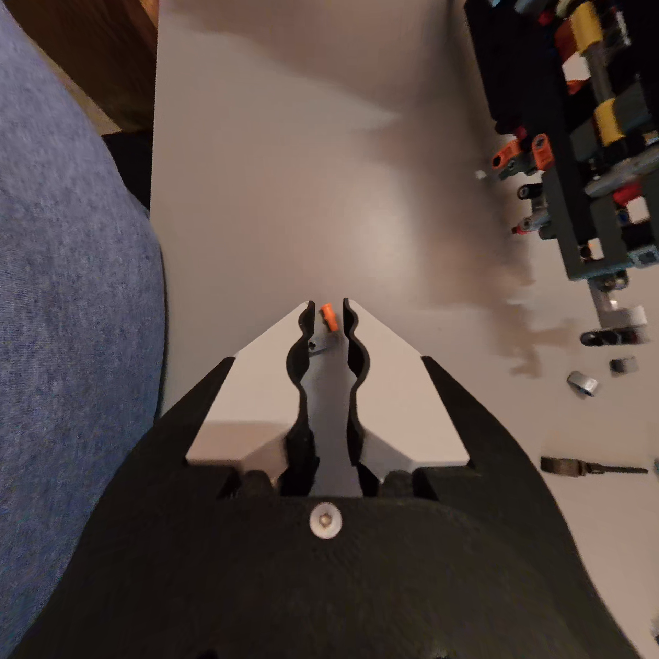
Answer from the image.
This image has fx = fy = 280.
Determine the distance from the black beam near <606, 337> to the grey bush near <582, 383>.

5.0 cm

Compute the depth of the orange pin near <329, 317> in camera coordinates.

16.5 cm

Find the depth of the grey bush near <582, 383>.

16.0 cm

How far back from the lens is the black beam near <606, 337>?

12.4 cm

